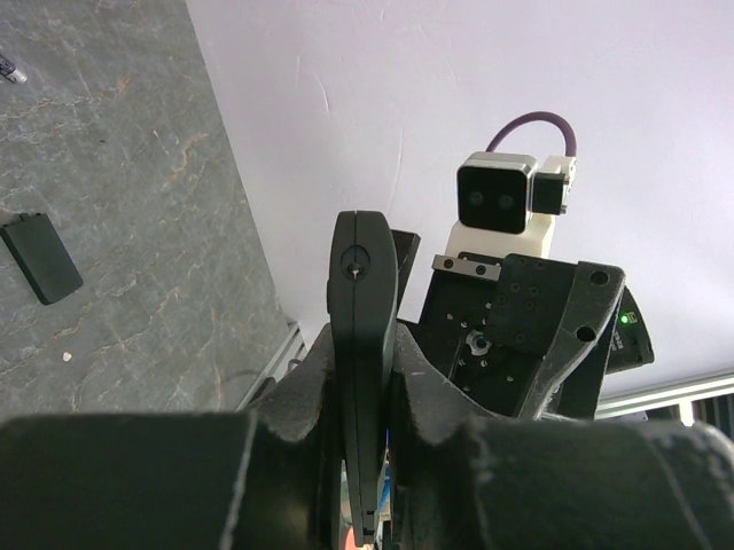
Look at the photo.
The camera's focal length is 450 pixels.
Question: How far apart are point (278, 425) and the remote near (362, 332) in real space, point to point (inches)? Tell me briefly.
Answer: It comes to 0.9 inches.

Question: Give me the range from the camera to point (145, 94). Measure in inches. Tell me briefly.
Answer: 19.5 inches, roughly.

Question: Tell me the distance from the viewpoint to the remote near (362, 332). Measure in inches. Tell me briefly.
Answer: Roughly 3.4 inches.

